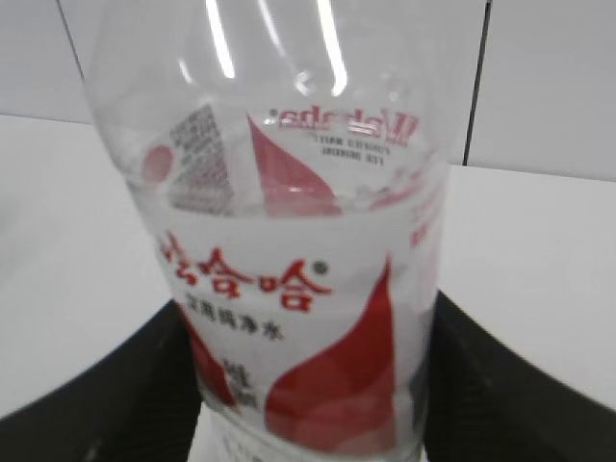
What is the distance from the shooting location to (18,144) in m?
0.518

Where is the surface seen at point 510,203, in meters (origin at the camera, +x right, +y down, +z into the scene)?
(0.159, -0.008, 0.376)

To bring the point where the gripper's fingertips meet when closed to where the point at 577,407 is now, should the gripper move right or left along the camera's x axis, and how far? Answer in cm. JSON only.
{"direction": "right", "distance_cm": 3.9}

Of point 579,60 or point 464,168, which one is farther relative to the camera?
point 464,168

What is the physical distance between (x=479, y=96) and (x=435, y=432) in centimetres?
34.0

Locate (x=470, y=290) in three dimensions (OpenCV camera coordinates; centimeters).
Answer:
(10.2, 4.9, 30.3)

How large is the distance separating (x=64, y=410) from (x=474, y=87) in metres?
0.376

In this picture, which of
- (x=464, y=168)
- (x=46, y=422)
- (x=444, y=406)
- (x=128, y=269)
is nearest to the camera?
(x=46, y=422)

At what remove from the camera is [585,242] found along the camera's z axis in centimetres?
33.4

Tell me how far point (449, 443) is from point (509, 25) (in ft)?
1.109

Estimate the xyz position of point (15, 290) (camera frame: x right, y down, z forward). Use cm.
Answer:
(-20.3, 5.3, 32.8)

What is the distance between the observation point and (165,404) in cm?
8.2

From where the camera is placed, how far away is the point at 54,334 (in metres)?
0.293

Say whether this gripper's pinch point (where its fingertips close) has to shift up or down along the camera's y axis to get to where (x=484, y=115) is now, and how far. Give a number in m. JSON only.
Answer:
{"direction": "up", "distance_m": 0.106}

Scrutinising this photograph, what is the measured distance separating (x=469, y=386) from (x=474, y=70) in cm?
34.4

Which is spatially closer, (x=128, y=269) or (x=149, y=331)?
(x=149, y=331)

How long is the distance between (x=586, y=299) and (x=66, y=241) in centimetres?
36.8

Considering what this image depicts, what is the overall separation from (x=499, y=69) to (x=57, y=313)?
0.359 meters

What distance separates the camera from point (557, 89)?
362mm

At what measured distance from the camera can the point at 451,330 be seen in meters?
0.090

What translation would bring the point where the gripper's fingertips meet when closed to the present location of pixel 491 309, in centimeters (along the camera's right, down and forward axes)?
(11.1, 3.3, 16.7)

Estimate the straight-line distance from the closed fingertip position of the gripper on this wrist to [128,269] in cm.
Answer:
25.3

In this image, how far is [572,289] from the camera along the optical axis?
29.8cm

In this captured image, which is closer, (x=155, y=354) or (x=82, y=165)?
(x=155, y=354)

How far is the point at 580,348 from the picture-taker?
0.858 feet

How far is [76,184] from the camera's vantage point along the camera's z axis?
1.453 ft

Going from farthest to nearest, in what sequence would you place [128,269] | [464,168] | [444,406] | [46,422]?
[464,168], [128,269], [444,406], [46,422]
